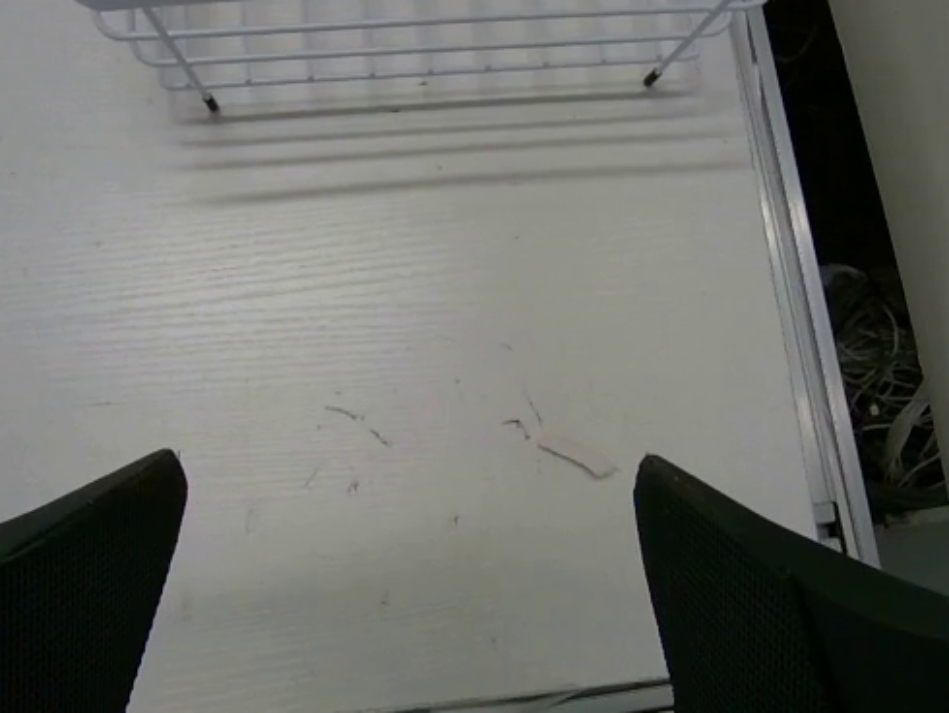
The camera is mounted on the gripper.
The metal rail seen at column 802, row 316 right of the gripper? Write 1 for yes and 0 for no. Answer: 1
